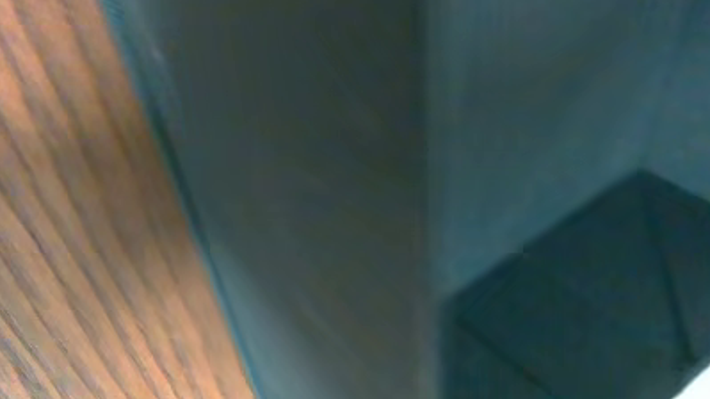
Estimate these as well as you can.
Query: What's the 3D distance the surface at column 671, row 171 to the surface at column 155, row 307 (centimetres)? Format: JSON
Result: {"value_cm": 22.1}
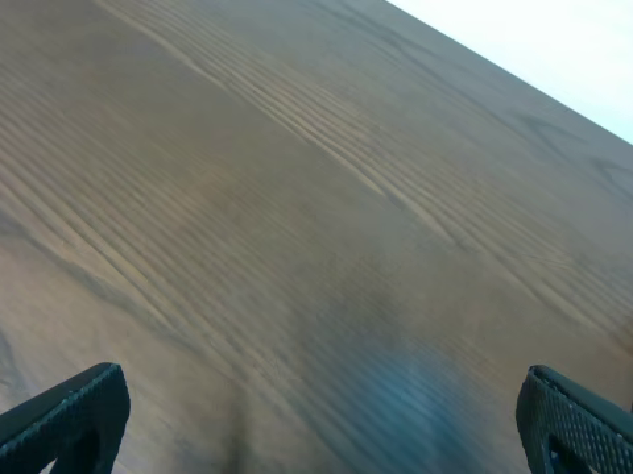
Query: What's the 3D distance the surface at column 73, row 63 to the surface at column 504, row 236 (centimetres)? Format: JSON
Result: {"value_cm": 35.9}
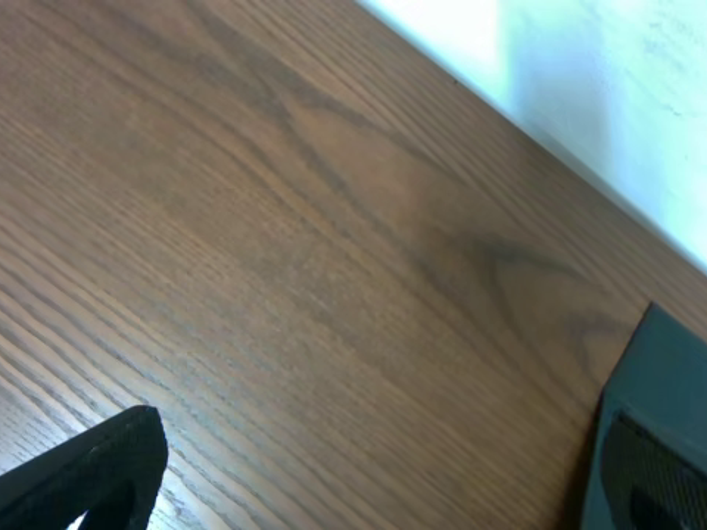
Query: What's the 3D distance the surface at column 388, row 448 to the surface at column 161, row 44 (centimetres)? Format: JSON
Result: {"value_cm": 31.8}
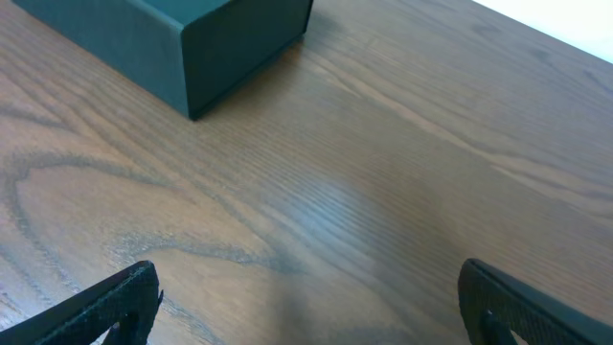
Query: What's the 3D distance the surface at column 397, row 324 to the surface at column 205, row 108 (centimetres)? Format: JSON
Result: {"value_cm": 21.2}
